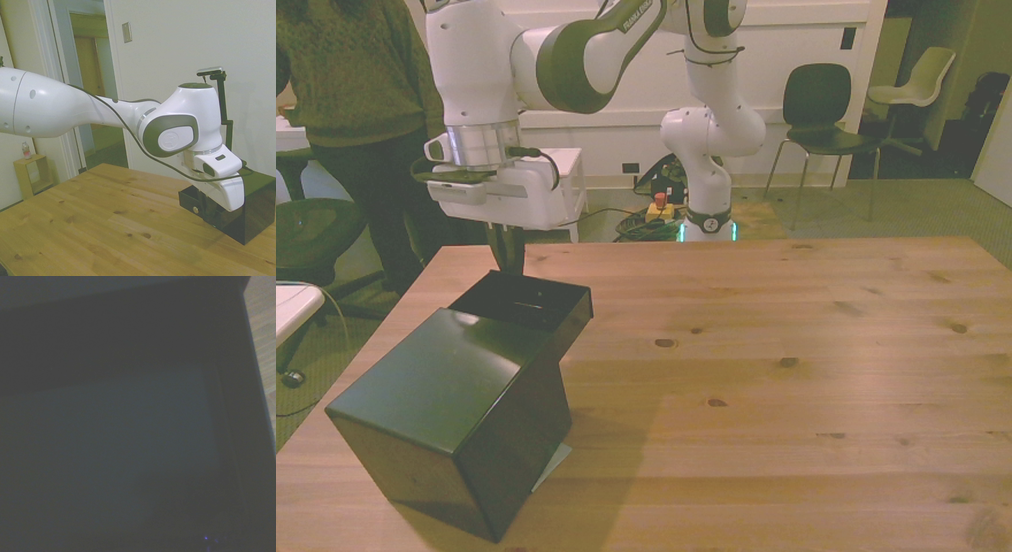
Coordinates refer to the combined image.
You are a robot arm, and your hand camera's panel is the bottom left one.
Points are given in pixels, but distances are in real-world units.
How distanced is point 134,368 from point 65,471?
0.298 feet

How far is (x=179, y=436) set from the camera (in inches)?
10.79

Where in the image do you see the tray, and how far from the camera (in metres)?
[85,454], 0.273 metres

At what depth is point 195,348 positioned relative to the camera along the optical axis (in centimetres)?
28.5

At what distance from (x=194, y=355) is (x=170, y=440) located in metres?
0.066

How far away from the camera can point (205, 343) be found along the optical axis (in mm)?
284

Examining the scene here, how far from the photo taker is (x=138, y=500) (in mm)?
267

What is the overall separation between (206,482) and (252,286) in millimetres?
155

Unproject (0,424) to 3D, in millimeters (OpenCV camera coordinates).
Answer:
(-101, 8, 279)

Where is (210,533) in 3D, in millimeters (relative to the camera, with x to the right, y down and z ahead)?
(50, 82, 262)

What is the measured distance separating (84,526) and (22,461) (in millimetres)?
65

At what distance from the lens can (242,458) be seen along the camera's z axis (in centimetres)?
25.9

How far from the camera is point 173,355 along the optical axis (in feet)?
0.933

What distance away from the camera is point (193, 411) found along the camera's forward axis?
0.277 metres

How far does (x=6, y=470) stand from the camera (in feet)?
0.897
